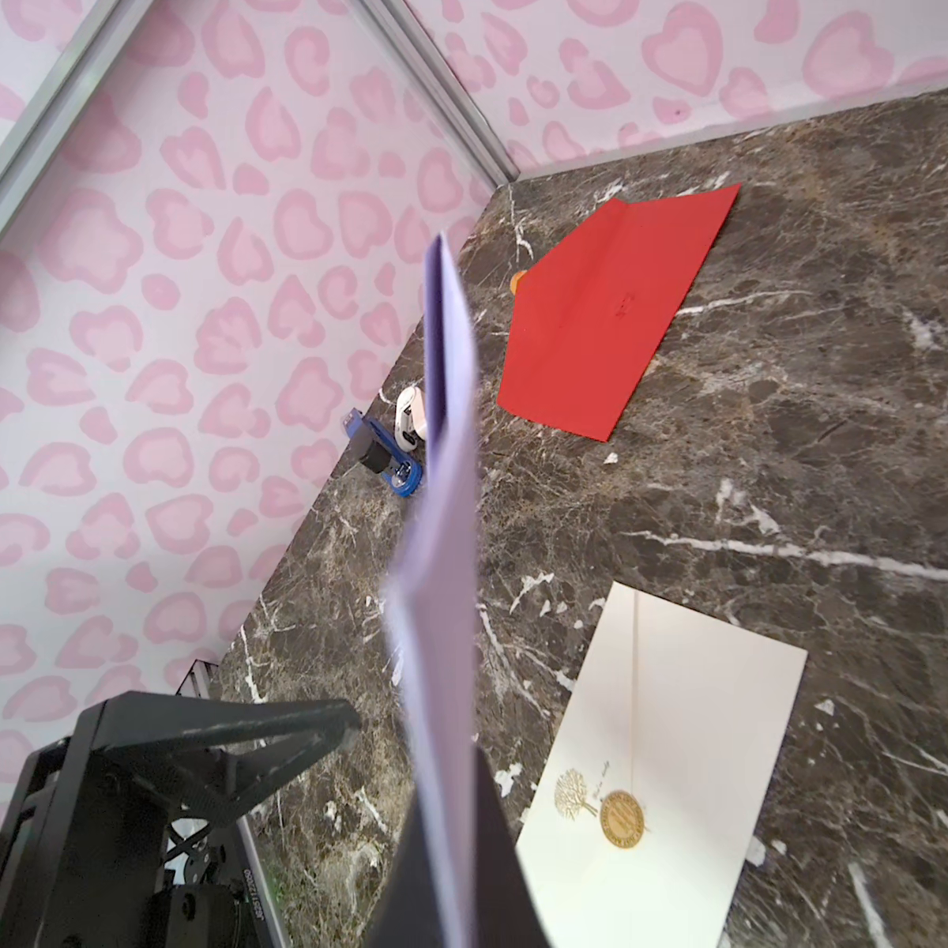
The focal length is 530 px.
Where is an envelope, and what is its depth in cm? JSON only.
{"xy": [705, 693], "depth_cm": 28.4}
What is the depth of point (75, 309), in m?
0.53
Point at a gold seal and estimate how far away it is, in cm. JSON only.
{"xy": [621, 818], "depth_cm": 28.6}
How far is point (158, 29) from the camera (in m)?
0.50
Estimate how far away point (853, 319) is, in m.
0.32
